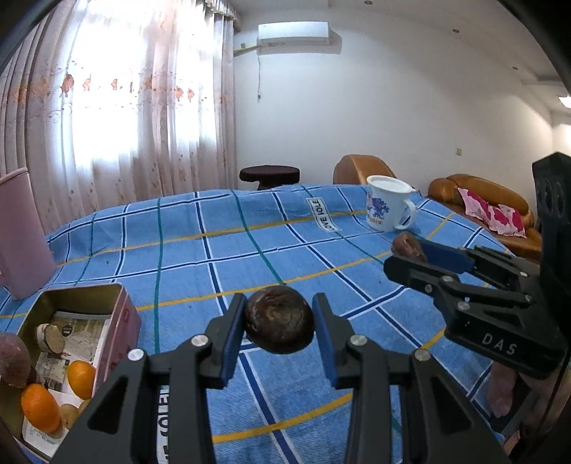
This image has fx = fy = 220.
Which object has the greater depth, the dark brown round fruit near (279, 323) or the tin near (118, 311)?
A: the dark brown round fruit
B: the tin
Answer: B
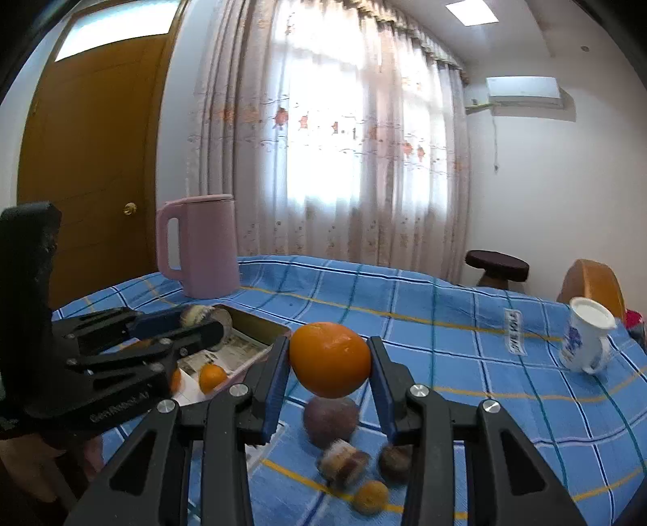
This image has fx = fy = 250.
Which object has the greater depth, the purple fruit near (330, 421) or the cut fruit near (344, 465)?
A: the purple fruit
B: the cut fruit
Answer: A
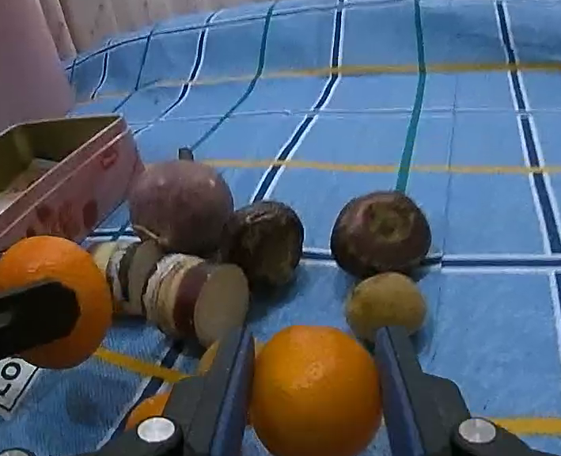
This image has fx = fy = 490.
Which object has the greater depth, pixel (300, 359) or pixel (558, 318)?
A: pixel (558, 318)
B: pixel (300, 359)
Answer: A
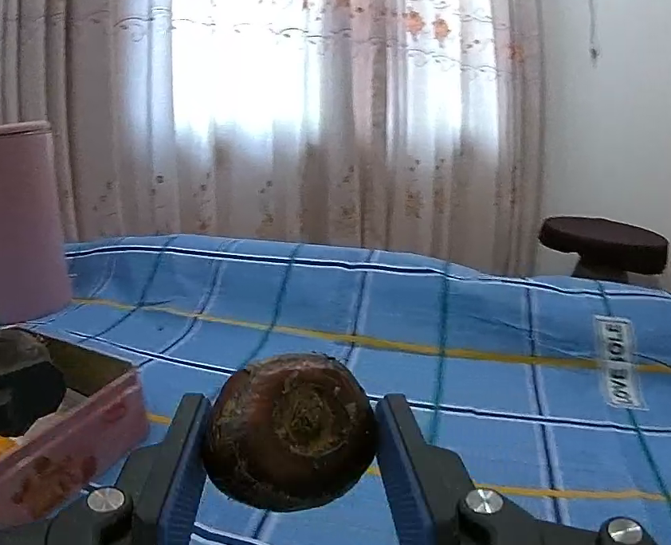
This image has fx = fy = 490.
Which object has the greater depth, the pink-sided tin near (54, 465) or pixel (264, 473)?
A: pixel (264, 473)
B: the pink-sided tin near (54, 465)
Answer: B
